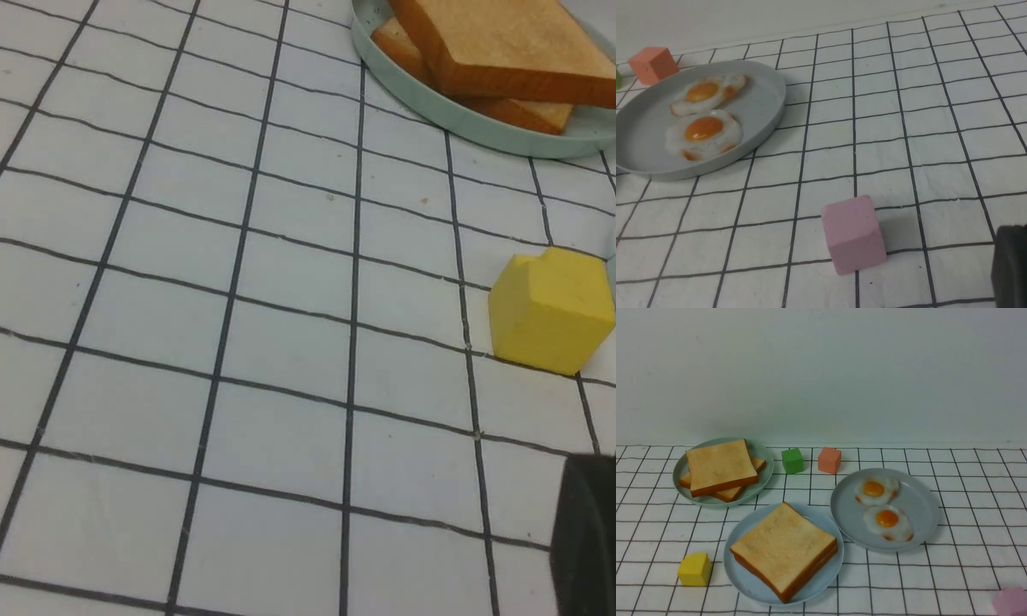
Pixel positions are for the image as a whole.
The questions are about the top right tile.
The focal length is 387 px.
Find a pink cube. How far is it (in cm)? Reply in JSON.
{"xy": [851, 232], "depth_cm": 24.3}
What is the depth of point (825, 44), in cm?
51.3
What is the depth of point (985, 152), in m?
0.33
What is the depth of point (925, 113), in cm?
37.9
